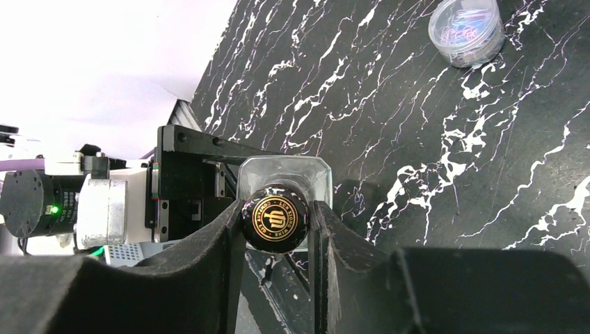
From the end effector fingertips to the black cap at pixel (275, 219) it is 2.3 cm.
